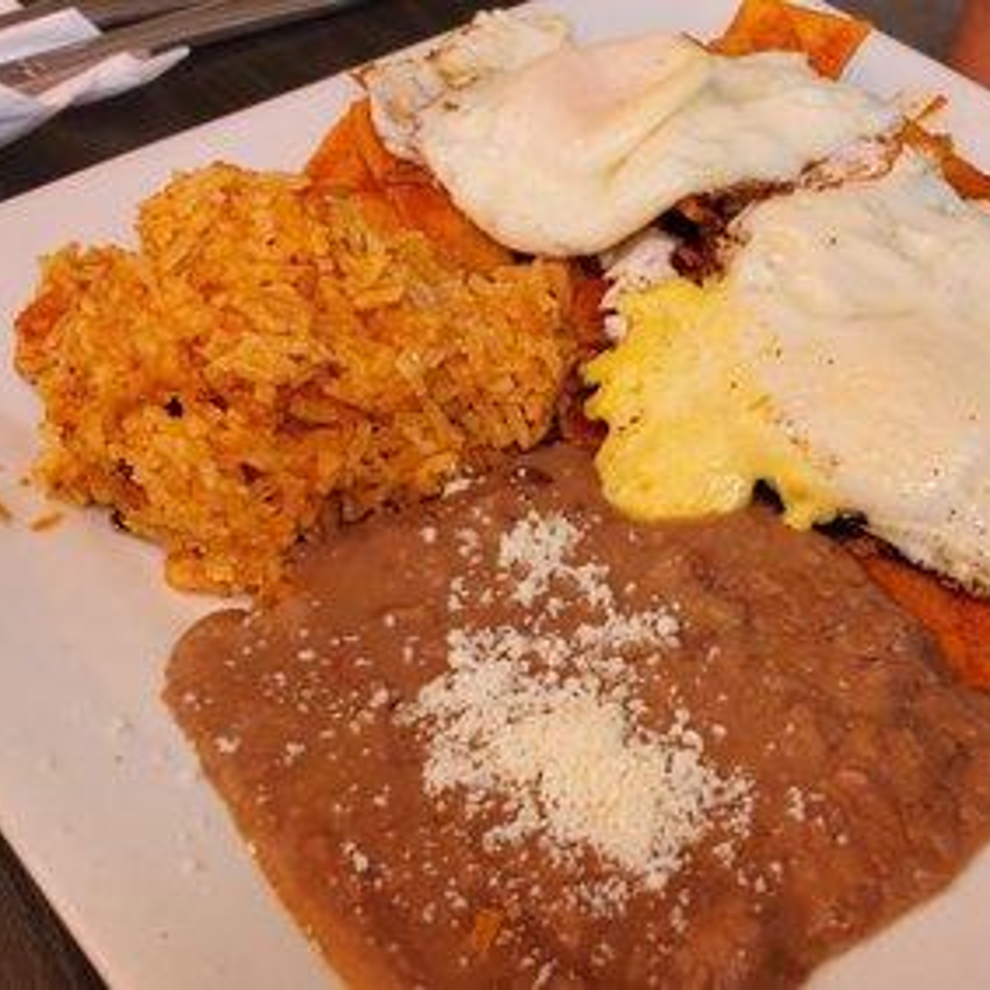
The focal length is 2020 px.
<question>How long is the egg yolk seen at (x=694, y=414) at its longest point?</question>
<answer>Looks like 1.8 inches.</answer>
